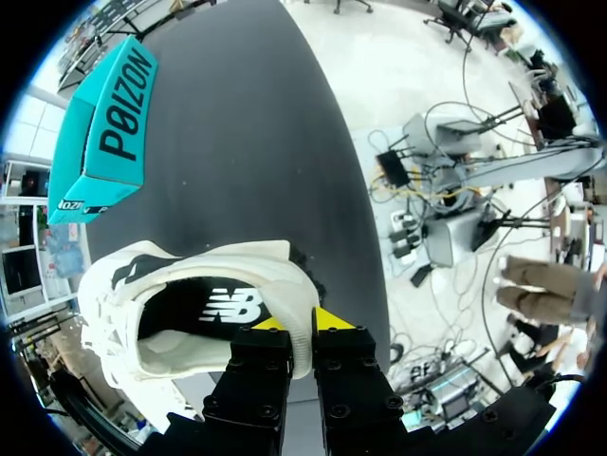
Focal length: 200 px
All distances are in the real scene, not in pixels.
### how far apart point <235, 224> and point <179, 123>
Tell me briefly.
24.4 cm or so.

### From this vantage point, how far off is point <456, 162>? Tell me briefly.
Point <456, 162> sits about 70.4 cm away.

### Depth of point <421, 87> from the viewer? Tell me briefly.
Roughly 103.1 cm from the viewpoint.

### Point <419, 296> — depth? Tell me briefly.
It's roughly 107.8 cm from the lens.

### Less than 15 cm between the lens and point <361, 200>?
no

